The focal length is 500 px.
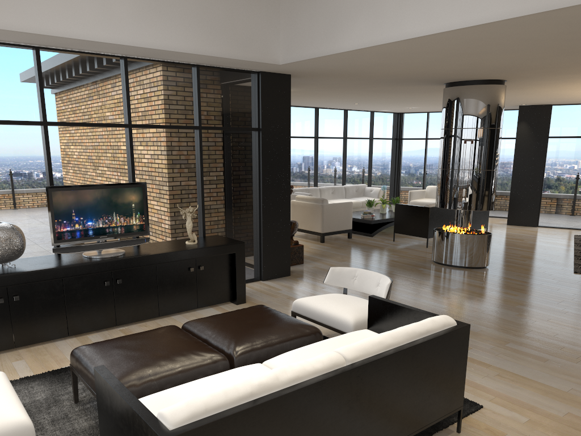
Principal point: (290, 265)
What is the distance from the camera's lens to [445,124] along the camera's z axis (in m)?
7.51

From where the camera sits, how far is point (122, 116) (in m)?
5.44

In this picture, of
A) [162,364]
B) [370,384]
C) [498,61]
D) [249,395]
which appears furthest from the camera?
[498,61]

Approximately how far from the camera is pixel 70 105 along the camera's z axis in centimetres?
510

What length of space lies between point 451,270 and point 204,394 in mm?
6149

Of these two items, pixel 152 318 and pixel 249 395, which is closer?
pixel 249 395

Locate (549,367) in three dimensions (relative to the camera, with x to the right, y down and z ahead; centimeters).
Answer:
(219, 86, 424)

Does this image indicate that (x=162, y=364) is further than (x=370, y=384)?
Yes

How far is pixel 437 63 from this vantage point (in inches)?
223

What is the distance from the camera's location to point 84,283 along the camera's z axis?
15.8 feet

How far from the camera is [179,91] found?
5.79 m

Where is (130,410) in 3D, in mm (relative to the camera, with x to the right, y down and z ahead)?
(-676, 612, 2121)

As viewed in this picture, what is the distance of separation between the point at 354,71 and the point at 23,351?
16.0 ft

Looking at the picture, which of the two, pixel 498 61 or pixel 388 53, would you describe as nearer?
pixel 388 53

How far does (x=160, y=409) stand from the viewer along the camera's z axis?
2.55m

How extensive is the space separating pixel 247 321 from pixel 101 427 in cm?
157

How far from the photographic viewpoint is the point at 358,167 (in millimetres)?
13419

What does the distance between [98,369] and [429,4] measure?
3832 millimetres

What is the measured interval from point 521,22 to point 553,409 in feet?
9.47

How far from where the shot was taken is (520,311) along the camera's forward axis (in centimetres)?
570

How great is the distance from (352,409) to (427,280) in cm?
479

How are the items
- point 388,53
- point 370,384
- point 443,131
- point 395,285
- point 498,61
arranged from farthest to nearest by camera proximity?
point 443,131 > point 395,285 > point 498,61 > point 388,53 > point 370,384

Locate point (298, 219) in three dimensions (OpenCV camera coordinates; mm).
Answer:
(166, -931, 10136)
